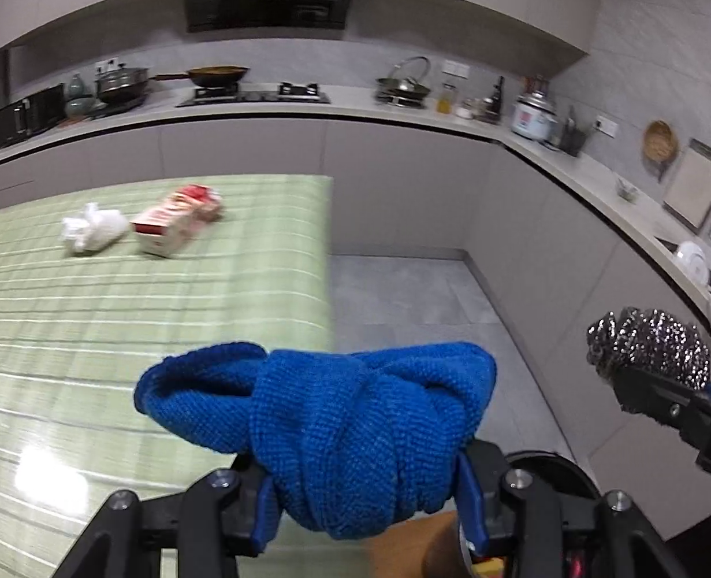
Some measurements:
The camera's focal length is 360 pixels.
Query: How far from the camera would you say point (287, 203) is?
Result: 0.44 metres
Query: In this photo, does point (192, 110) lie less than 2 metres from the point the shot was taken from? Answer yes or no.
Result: yes
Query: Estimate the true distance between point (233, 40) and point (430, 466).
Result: 2.19 metres
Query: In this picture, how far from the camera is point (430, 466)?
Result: 0.08 metres
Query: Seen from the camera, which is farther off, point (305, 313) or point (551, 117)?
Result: point (551, 117)
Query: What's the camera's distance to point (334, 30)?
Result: 1.61 metres
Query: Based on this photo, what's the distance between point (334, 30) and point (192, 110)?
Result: 0.93 metres
